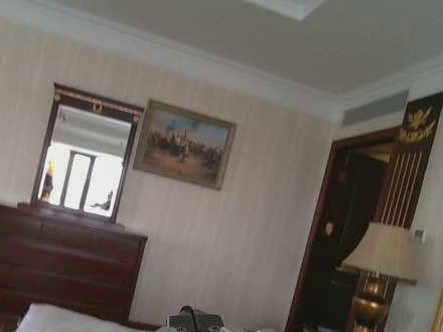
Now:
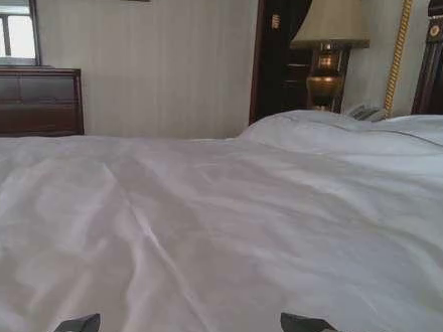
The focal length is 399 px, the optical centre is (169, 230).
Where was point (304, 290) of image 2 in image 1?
out of view
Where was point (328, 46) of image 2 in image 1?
[376, 275]
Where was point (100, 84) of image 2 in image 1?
[160, 247]
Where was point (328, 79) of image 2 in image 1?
[374, 305]
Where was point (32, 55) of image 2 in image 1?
[109, 213]
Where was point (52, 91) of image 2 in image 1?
[118, 249]
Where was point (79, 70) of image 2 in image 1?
[145, 238]
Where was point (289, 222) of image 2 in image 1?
out of view
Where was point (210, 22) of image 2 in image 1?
[270, 217]
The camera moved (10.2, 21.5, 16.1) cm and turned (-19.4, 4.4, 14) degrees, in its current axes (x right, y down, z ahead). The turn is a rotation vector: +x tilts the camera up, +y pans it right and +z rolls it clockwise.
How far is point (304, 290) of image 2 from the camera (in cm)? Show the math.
Same point in image 1: out of view, so can't triangulate
Depth ≈ 41.1 cm
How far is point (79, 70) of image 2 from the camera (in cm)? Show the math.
Same point in image 1: (145, 238)
Lens distortion: small
Without the rotation = (145, 238) rotated by (19.4, -4.4, -14) degrees = (98, 109)
Parallax in y = 109 - 70 = 39 px
Pixels from centre = 109 - 230 = -121 px
Depth = (focal length · move down - pixels from centre · move ahead) / parallax = (399 · 21.5 - (-121) · 16.1) / 39 = (8578.5 - (-1948.1)) / 39 = 10526.6 / 39 = 269.9 cm
